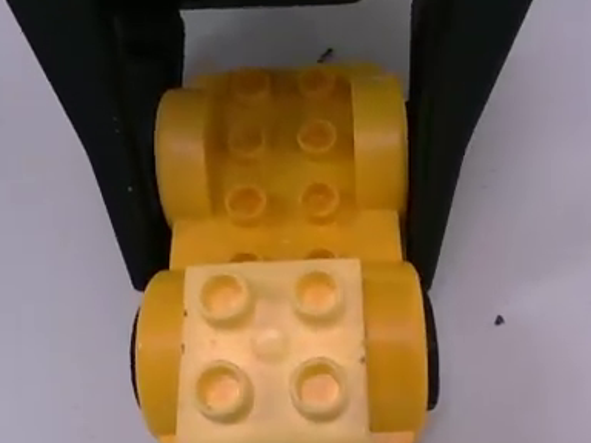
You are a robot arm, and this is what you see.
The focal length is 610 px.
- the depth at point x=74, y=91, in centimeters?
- Around 12.0 cm
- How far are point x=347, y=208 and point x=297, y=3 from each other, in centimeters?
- Around 6.4 cm
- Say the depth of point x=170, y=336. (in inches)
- Around 4.4 in
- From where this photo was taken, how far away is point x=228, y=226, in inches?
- Around 5.3 in
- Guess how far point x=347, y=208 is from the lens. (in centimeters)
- Around 13.4 cm
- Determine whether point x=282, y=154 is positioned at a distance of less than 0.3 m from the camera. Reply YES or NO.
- YES
